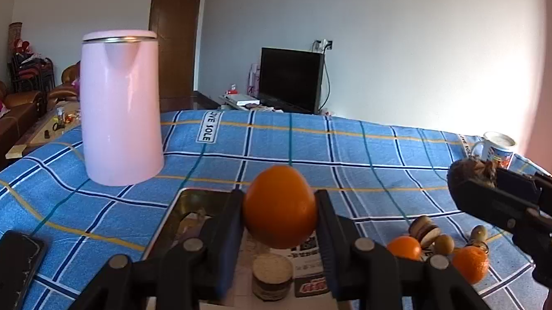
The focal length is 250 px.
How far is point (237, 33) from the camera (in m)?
2.98
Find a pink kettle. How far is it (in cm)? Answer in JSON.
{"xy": [119, 103], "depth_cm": 28.2}
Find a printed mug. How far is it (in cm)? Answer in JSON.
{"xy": [496, 149], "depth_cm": 40.8}
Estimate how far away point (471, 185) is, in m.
0.10
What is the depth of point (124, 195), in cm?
28.4
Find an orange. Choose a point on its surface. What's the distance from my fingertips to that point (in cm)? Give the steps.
Where the fingertips would meet: at (278, 199), depth ≈ 13.1 cm
Orange: at (280, 214), depth ≈ 9.8 cm
Ahead = object depth - fingertip depth = 9.8 - 13.1 = -3.3 cm
Right of the fingertips ≈ 0.1 cm
Down from the fingertips ≈ -0.2 cm
Total distance = √(ahead² + right² + down²) = √((-3.3)² + 0.1² + (-0.2)²) = 3.3 cm
